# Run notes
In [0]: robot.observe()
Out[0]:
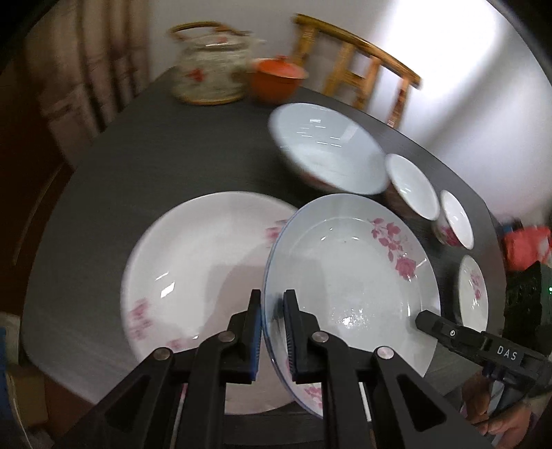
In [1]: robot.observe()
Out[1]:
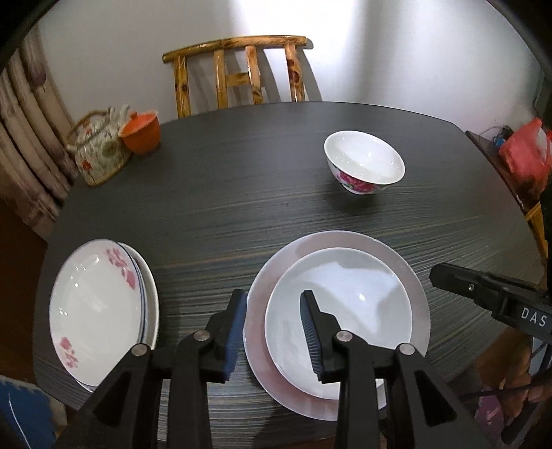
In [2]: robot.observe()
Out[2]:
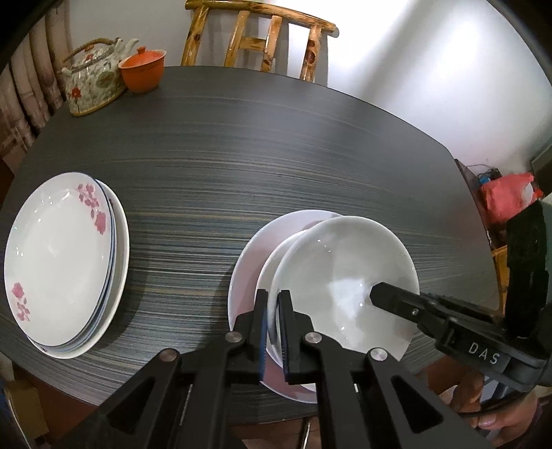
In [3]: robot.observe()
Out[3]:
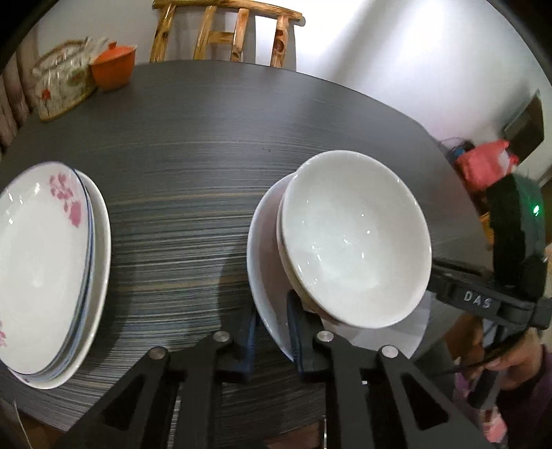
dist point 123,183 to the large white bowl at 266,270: 6.1 inches
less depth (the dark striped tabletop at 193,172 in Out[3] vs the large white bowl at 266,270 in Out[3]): the large white bowl
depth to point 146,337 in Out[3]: 4.5 inches
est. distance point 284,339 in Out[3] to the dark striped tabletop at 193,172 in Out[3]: 6.3 inches
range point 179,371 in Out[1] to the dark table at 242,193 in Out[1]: 9.3 inches
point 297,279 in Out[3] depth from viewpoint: 3.8 inches
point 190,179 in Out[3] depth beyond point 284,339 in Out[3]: 3.0 inches
